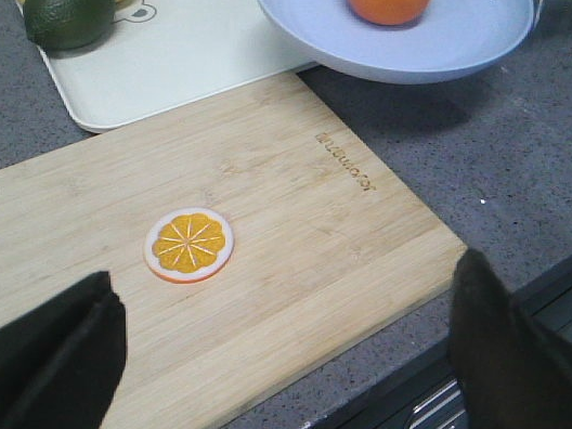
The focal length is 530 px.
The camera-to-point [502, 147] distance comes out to 42.3 cm.
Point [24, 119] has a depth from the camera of 44.6 cm.
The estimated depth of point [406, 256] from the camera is 34.5 cm.
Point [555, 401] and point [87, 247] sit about 31.8 cm from each other.
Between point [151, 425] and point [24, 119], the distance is 29.0 cm.
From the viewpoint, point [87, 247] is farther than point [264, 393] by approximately 5.3 cm.
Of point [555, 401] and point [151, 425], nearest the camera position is point [555, 401].
